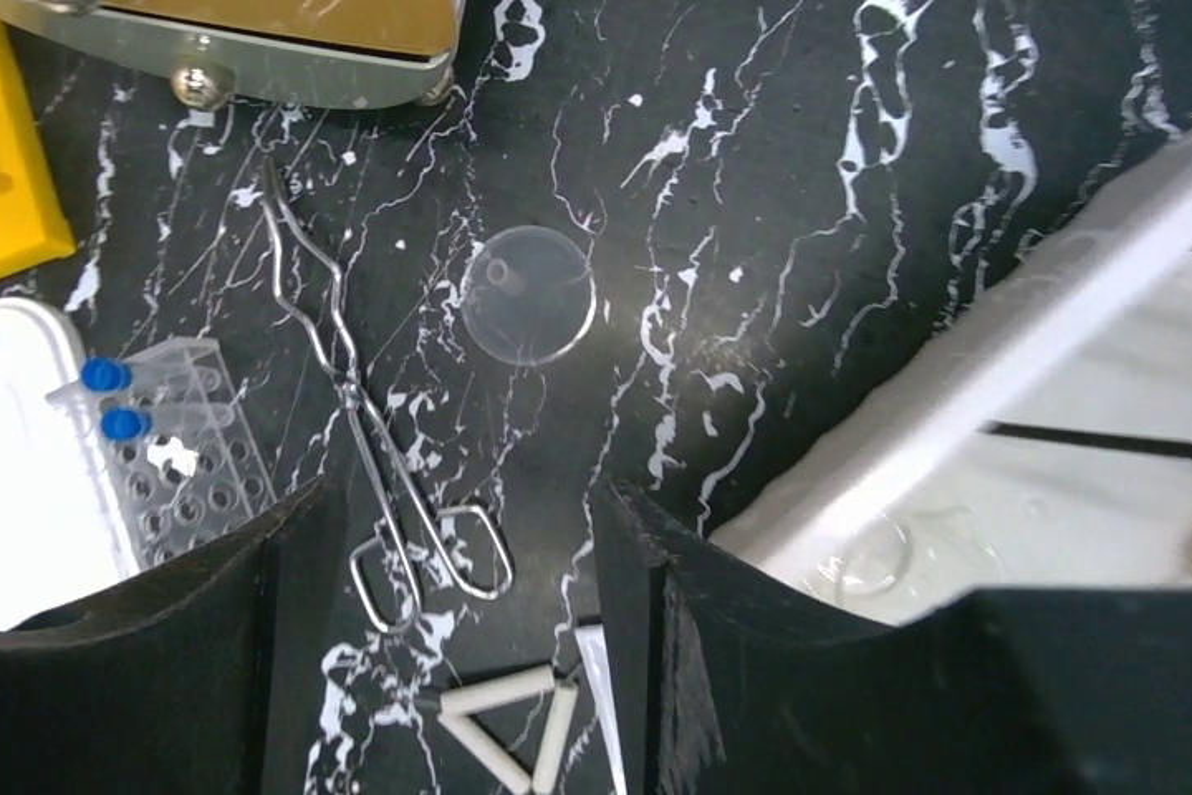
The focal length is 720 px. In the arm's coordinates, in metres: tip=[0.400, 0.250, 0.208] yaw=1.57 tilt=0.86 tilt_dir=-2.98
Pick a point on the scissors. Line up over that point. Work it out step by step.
Scissors: pixel (350, 388)
Where the gripper would land: (553, 433)
Gap right in the picture ~ -0.098 m
Gap up in the picture ~ 0.021 m
Picture right, in the arm's axes = (cos(yaw), sin(yaw)) = (cos(1.57), sin(1.57)) = (0.001, 1.000)
Picture up, in the arm's axes = (-sin(yaw), cos(yaw)) = (-1.000, 0.001)
Move = gap right * picture right + gap up * picture up = -0.098 * (0.001, 1.000) + 0.021 * (-1.000, 0.001) = (-0.021, -0.098) m
New position = tip + move = (0.400, 0.250) + (-0.021, -0.098) = (0.379, 0.152) m
Length of the move = sqrt((-0.021)**2 + (-0.098)**2) = 0.100 m
Lined up to begin with (within 0.02 m)? 0.100 >= 0.02, so no
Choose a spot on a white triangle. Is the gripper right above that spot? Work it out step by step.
White triangle: pixel (515, 729)
Where the gripper would land: (553, 433)
Gap right in the picture ~ -0.018 m
Gap up in the picture ~ -0.144 m
Picture right, in the arm's axes = (cos(yaw), sin(yaw)) = (cos(1.57), sin(1.57)) = (0.001, 1.000)
Picture up, in the arm's axes = (-sin(yaw), cos(yaw)) = (-1.000, 0.001)
Move = gap right * picture right + gap up * picture up = -0.018 * (0.001, 1.000) + (-0.144) * (-1.000, 0.001) = (0.144, -0.018) m
New position = tip + move = (0.400, 0.250) + (0.144, -0.018) = (0.544, 0.232) m
Length of the move = sqrt(0.144**2 + (-0.018)**2) = 0.145 m
Lined up (within 0.02 m)? 0.145 >= 0.02, so no
